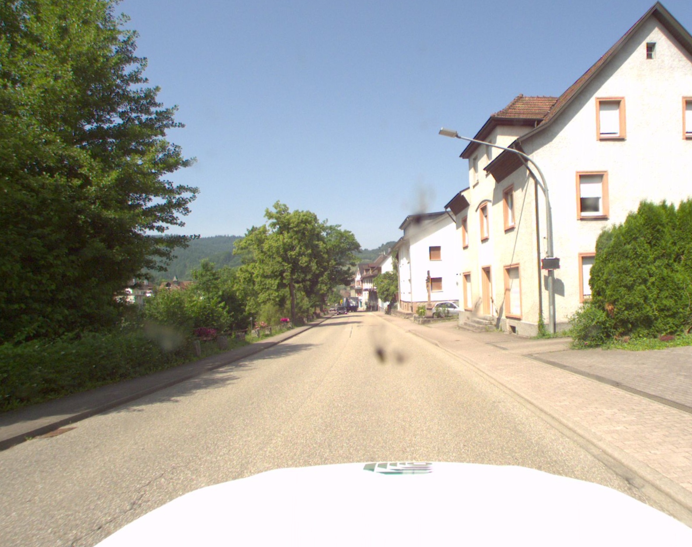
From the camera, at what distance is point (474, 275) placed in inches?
891

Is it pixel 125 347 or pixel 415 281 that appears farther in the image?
pixel 415 281

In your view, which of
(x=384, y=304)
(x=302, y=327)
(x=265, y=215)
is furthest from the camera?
(x=384, y=304)

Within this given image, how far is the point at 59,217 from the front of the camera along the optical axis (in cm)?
1088

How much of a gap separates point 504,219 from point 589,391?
12590 mm

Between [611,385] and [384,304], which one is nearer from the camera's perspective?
[611,385]

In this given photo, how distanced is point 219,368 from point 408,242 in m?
30.7

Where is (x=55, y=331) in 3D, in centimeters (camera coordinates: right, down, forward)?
(-667, 137, 1063)

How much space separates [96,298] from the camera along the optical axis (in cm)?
1220

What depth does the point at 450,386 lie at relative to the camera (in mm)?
7604

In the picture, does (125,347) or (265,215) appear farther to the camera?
(265,215)

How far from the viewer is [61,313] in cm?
1082

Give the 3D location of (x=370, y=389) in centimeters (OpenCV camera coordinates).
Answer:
(49, 210, 759)

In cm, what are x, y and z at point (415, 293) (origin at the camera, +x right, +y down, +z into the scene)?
(686, 191, 3982)

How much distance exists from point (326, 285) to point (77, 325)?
202 feet

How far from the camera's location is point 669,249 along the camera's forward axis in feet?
32.8

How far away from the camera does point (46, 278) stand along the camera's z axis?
1042 cm

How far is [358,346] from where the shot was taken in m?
16.1

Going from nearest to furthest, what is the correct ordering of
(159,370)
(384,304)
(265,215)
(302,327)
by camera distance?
1. (159,370)
2. (302,327)
3. (265,215)
4. (384,304)

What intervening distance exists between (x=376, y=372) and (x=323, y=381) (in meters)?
1.48

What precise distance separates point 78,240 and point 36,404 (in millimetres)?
5424

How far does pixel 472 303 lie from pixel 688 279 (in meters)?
13.3

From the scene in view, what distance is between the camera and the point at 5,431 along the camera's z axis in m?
6.25
